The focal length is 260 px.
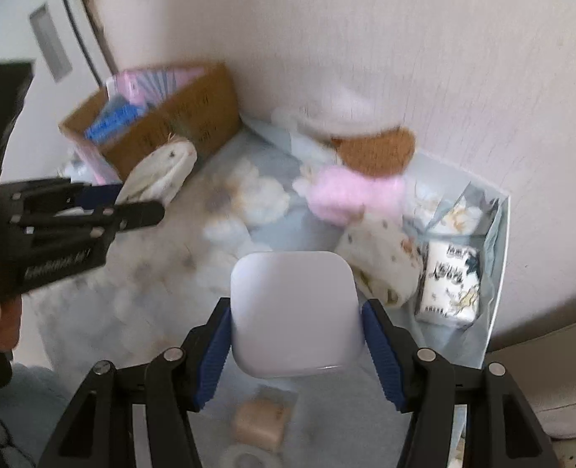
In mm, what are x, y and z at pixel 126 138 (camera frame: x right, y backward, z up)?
(-169, -217, 98)

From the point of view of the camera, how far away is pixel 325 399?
164 millimetres

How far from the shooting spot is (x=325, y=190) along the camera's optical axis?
0.802ft

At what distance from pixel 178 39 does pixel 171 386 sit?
17.15 inches

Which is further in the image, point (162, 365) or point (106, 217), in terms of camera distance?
point (106, 217)

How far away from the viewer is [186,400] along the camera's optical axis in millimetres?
62

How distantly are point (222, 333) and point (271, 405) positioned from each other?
0.362 ft

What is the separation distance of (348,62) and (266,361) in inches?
10.16

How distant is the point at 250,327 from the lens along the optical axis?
0.11 metres

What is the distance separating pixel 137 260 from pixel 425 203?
1.048ft

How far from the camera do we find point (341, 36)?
0.19 metres

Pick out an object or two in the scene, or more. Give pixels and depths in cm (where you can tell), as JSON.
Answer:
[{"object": "pink towel", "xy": [356, 195], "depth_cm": 23.0}, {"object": "white rounded square box", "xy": [293, 308], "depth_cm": 11.2}, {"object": "patterned cloth roll", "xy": [381, 262], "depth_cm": 19.2}, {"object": "pale blue tray", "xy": [500, 245]}, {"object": "tissue pack", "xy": [450, 283], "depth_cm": 17.6}, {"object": "beige block", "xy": [262, 421], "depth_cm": 15.7}]

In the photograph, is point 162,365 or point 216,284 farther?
point 216,284

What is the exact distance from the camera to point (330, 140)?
256mm

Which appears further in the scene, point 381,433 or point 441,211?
point 441,211

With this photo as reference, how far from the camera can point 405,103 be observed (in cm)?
21.0

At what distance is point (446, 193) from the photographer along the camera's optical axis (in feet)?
0.77

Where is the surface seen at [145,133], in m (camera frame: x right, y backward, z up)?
(-0.154, -0.233, 0.108)
